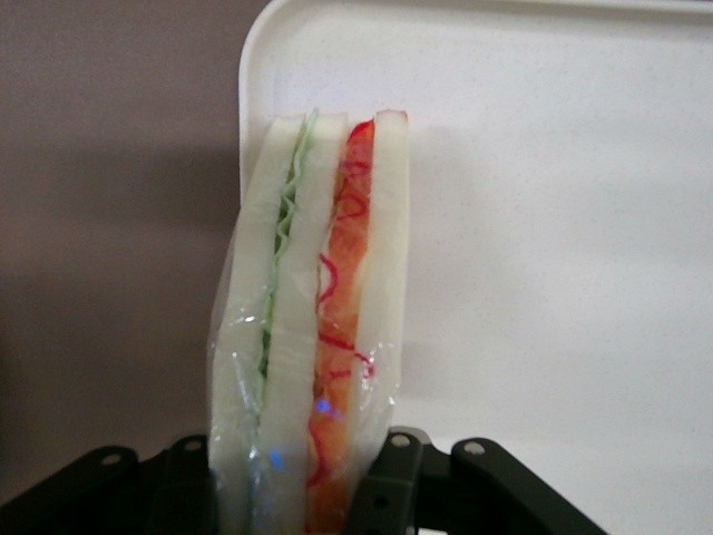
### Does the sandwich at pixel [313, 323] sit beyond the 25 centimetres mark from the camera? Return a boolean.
False

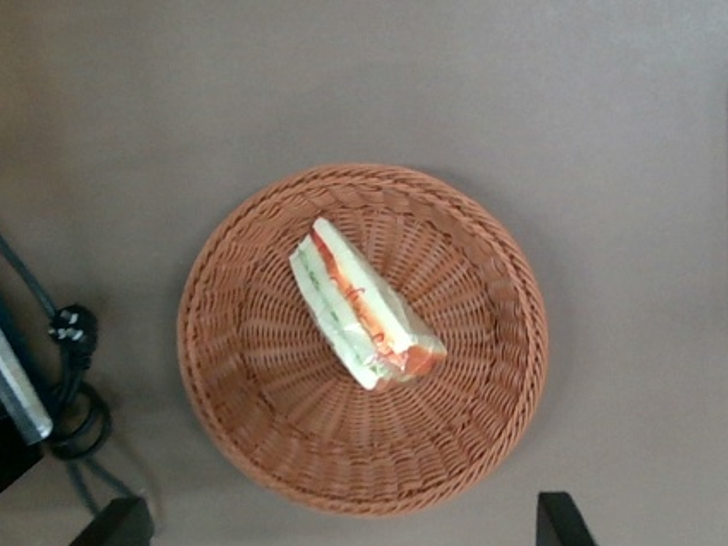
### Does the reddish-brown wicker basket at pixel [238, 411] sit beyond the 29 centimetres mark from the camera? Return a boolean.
True

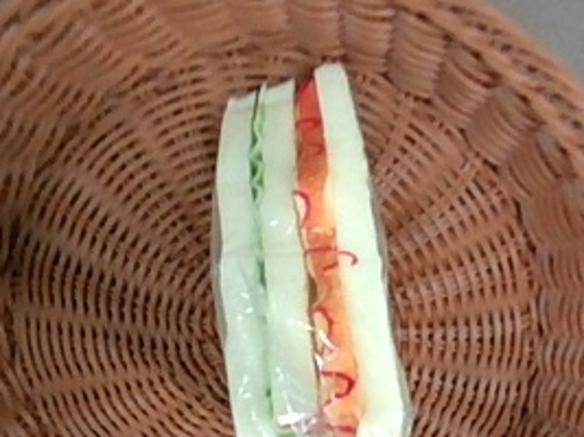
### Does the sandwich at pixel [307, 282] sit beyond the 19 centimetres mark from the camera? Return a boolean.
True

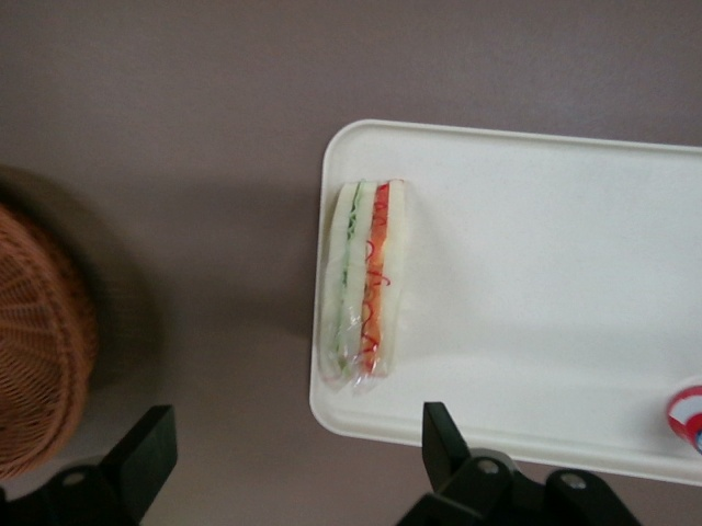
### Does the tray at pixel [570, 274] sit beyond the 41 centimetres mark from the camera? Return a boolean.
False

